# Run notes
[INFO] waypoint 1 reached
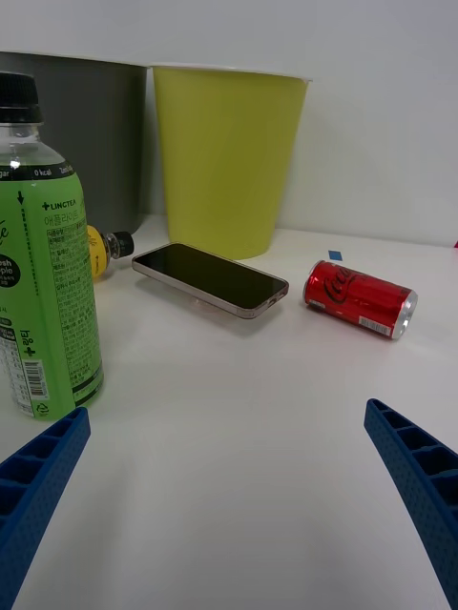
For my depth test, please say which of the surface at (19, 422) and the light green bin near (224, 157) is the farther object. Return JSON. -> {"estimate": "light green bin near (224, 157)"}
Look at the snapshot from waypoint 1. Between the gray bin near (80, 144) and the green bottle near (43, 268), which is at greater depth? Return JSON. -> {"estimate": "gray bin"}
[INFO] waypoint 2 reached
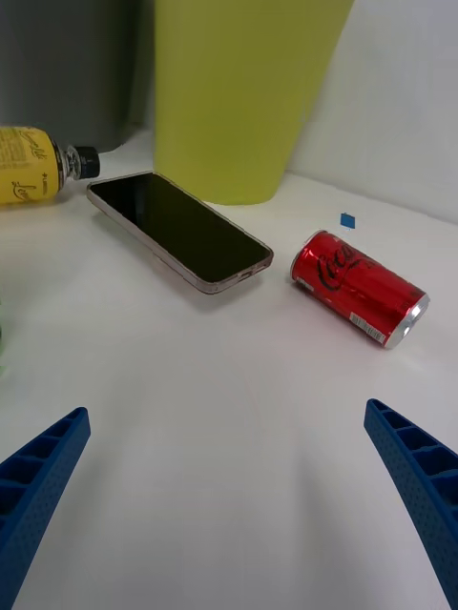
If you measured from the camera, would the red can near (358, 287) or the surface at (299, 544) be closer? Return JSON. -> {"estimate": "surface at (299, 544)"}
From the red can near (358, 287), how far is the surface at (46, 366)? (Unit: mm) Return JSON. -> {"estimate_mm": 230}
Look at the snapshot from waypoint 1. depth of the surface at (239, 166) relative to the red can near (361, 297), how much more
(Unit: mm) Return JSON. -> {"estimate_mm": 85}
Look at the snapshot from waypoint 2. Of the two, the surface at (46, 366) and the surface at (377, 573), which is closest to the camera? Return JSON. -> {"estimate": "surface at (377, 573)"}
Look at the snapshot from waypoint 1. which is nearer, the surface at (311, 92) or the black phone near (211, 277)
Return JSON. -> {"estimate": "black phone near (211, 277)"}
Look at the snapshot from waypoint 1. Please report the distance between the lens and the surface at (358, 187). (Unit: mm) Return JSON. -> {"estimate_mm": 623}
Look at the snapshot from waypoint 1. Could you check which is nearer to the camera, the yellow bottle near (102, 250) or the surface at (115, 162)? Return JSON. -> {"estimate": "yellow bottle near (102, 250)"}
